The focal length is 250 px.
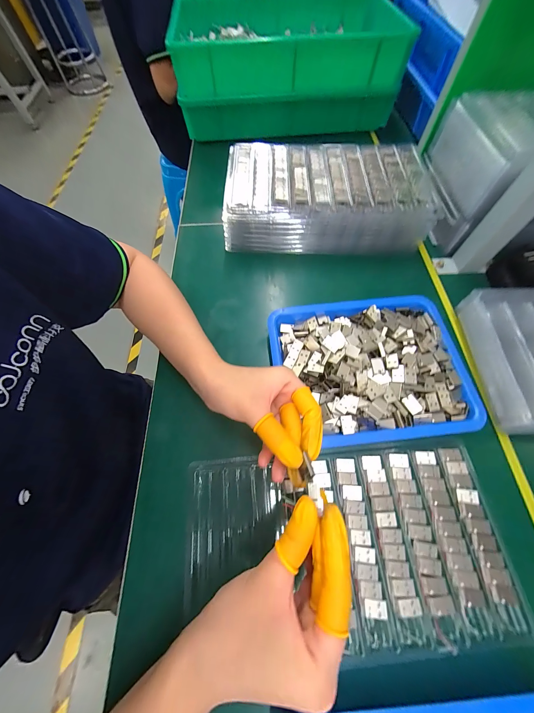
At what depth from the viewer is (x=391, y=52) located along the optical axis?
458 mm

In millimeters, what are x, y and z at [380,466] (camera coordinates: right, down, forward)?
(117, 113, 261)

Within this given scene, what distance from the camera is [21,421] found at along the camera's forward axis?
0.20m

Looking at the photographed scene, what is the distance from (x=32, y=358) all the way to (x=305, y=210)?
0.35m

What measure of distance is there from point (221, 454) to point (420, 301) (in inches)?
12.19

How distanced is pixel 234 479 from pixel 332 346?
178 mm

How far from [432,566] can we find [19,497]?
0.34 metres

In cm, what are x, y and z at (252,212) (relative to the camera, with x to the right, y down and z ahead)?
(-2.1, -19.9, 35.0)

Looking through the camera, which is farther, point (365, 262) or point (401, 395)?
point (365, 262)

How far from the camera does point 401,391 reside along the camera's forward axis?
0.896 feet

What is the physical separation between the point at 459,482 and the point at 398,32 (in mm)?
705

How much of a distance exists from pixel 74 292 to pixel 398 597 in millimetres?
402

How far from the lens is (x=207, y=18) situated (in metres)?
0.53

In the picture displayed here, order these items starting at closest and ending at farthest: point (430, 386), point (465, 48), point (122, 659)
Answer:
point (122, 659) < point (430, 386) < point (465, 48)

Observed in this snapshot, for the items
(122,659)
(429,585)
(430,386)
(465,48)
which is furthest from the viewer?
(465,48)

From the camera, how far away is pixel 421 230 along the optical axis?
1.164 ft

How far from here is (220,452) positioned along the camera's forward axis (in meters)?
0.28

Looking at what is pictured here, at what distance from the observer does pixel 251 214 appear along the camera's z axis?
353 mm

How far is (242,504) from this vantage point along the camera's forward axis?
256mm

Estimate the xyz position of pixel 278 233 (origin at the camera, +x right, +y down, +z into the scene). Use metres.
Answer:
(0.017, -0.183, 0.378)

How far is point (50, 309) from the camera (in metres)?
0.22

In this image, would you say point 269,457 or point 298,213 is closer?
point 269,457

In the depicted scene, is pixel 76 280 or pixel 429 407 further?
pixel 429 407
